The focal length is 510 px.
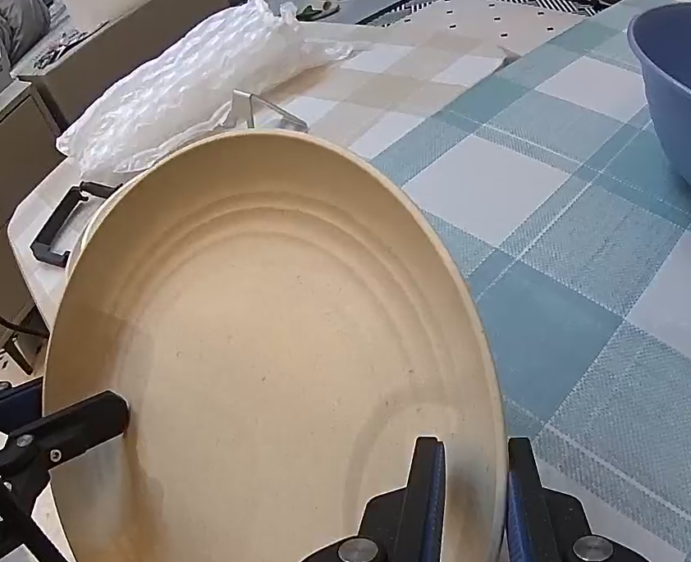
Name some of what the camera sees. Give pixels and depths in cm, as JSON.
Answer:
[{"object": "blue-checked table", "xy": [651, 338], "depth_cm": 18.8}]

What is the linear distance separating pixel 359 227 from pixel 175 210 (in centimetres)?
7.4

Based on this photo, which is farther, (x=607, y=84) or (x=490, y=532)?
(x=607, y=84)

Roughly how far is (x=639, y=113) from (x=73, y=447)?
36.9cm

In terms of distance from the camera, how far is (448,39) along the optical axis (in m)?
0.669

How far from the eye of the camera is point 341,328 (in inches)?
5.76

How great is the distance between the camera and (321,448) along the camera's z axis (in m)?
0.143

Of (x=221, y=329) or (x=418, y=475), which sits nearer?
(x=418, y=475)

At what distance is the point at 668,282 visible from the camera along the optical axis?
0.666 ft

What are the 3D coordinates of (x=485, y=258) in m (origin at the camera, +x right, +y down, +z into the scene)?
(0.068, -0.011, 0.243)

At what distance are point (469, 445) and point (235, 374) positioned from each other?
0.085 meters

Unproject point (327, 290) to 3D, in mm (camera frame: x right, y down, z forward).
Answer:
(-5, 3, 151)

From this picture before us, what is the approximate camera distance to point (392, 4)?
1.924 metres

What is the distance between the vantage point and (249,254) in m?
0.167

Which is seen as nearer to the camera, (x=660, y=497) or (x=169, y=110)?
(x=660, y=497)

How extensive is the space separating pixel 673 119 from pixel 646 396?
0.421 ft

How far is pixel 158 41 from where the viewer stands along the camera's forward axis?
3.157 ft

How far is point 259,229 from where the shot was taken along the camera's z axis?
165 millimetres
